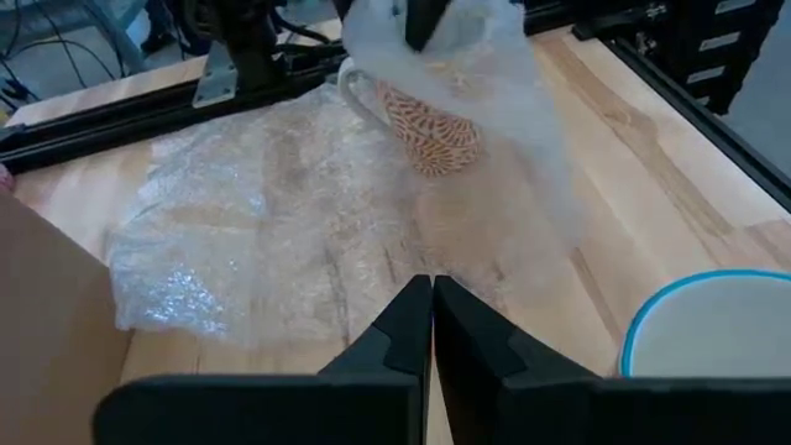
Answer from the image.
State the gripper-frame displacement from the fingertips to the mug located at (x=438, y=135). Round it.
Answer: right: 2 centimeters, up: 2 centimeters, forward: 22 centimeters
